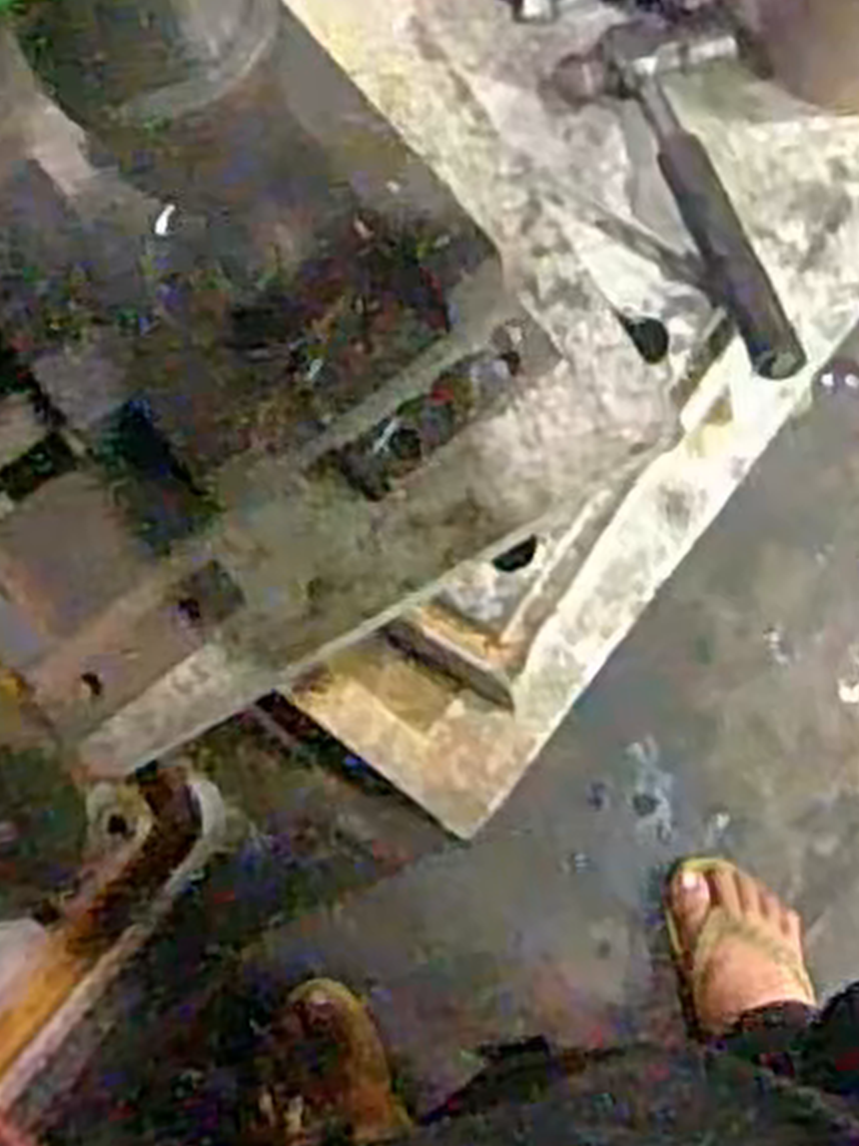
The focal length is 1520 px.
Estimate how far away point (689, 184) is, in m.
0.85
